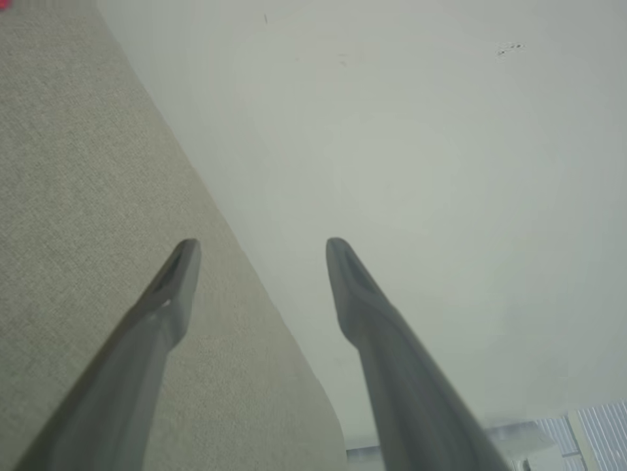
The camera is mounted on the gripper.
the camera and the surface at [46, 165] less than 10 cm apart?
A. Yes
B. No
B.
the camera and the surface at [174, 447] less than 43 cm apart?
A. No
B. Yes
B.
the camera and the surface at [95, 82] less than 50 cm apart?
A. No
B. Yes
B.
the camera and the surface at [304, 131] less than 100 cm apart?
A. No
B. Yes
B.
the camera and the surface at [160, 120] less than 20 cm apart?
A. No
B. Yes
A.
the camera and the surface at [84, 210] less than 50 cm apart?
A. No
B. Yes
B.
